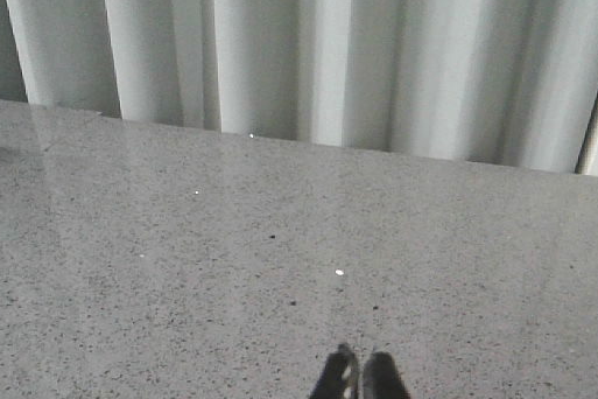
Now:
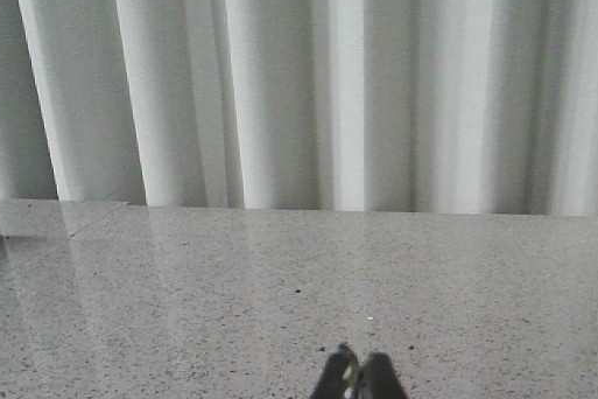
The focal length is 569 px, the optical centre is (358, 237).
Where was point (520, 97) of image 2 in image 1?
[507, 47]
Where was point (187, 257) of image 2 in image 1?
[163, 186]
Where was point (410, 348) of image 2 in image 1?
[375, 308]
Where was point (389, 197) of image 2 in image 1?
[366, 132]
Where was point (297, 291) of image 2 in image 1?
[272, 236]
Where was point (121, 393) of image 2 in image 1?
[105, 337]
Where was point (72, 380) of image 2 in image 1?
[57, 320]
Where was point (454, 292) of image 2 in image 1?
[420, 249]
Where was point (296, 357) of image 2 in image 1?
[269, 310]
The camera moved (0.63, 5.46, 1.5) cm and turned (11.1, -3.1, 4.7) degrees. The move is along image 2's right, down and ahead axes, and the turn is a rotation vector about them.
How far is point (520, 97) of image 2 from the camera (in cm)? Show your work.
Same point in image 1: (507, 47)
Lens distortion: small
Without the rotation = (507, 47) rotated by (-11.1, 3.1, -4.7) degrees = (521, 149)
Parallax in y = 149 - 97 = 52 px
Pixels from centre = 149 - 237 = -88 px
Depth = (focal length * move down - pixels from centre * move ahead) / parallax = (569 * 5.46 - (-88) * 1.5) / 52 = (3106.74 - (-132)) / 52 = 3238.74 / 52 = 62.3 cm
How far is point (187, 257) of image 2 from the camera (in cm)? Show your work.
Same point in image 1: (163, 186)
Lens distortion: small
Without the rotation = (163, 186) rotated by (-11.1, 3.1, -4.7) degrees = (197, 311)
Parallax in y = 311 - 257 = 54 px
Pixels from centre = 311 - 237 = 74 px
Depth = (focal length * move down - pixels from centre * move ahead) / parallax = (569 * 5.46 - 74 * 1.5) / 54 = (3106.74 - 111) / 54 = 2995.74 / 54 = 55.5 cm
